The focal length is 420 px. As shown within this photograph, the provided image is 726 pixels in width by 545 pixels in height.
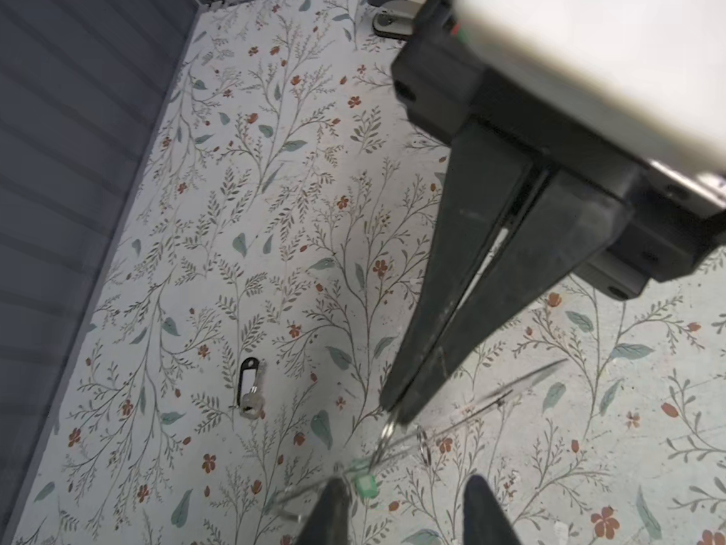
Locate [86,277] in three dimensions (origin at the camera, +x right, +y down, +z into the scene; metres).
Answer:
(-0.370, 0.005, 0.609)

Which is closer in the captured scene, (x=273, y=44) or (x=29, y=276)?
(x=29, y=276)

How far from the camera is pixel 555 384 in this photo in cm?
32.4

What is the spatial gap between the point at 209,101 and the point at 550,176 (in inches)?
24.46

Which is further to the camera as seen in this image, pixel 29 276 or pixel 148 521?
pixel 29 276

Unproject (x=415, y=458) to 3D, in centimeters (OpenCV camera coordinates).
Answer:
(4.6, 14.4, 35.2)

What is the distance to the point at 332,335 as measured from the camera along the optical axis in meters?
0.422

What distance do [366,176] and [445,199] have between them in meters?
0.366

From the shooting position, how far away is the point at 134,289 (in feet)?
1.827

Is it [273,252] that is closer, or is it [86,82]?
[273,252]

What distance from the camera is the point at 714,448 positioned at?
0.270 metres

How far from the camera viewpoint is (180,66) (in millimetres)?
681

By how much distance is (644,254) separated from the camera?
0.125 meters

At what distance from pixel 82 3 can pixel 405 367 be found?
702 millimetres

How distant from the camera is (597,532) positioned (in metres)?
0.285

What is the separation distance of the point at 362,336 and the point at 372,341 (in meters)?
0.012

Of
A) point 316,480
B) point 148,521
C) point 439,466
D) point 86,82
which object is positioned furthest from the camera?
point 86,82

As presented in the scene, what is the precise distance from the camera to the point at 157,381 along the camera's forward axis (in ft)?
1.618

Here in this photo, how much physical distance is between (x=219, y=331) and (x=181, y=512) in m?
0.164

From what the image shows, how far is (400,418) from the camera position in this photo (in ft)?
0.401

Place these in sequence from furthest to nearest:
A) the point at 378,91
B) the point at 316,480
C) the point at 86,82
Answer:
1. the point at 86,82
2. the point at 378,91
3. the point at 316,480

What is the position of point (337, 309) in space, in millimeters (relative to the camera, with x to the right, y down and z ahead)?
(-23, 34, 428)

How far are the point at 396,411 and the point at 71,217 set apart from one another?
617 millimetres
